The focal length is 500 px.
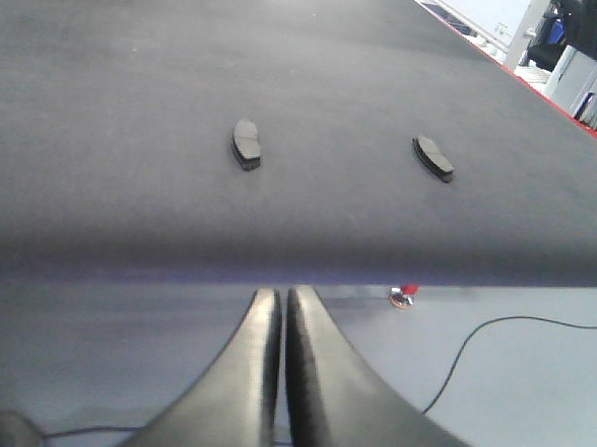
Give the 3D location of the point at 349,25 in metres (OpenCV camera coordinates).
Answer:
(0.128, -0.496, 1.237)

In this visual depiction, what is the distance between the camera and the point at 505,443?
54.73 inches

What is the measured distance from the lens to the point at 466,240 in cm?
62.9

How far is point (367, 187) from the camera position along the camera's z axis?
0.66 meters

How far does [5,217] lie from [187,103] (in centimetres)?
31.5

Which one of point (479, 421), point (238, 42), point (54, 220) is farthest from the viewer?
point (479, 421)

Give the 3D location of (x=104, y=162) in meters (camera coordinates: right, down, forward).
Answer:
(-0.217, -0.068, 0.552)

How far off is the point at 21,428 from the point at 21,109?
2.418ft

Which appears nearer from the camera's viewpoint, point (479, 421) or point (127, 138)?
point (127, 138)

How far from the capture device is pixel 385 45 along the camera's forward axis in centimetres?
117.8

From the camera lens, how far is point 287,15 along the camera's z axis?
1178 millimetres

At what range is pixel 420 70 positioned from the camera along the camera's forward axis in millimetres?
1091

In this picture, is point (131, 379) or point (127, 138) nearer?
point (127, 138)

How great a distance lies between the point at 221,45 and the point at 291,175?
0.42m

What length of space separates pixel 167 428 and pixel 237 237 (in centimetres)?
46.4

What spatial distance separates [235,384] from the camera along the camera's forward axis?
7.8 centimetres

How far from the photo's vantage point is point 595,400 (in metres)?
1.59

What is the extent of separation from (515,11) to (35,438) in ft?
4.90

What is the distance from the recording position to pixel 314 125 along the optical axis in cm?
75.2

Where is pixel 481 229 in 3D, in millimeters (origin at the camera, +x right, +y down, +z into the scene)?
(233, 7, 648)

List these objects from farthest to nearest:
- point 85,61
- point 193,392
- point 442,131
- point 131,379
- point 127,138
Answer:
point 131,379
point 442,131
point 85,61
point 127,138
point 193,392

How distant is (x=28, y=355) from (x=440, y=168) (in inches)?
41.00

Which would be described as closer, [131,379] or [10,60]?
[10,60]
